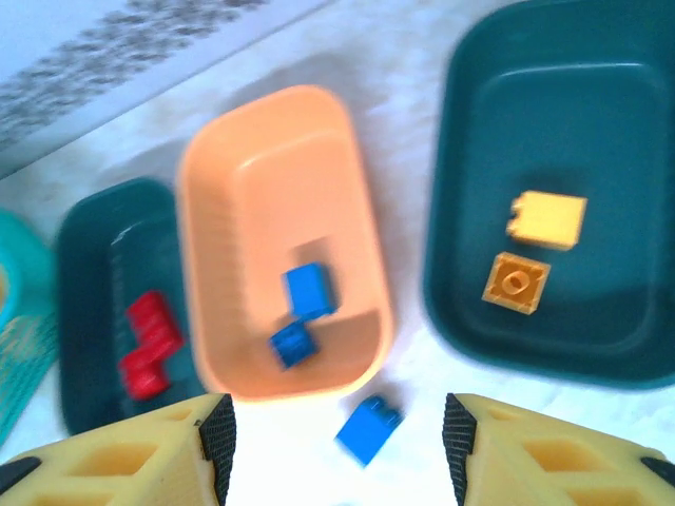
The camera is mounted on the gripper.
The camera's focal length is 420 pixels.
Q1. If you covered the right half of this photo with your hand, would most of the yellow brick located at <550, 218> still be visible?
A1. No.

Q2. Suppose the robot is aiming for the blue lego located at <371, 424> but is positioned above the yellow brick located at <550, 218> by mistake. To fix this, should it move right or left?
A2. Left.

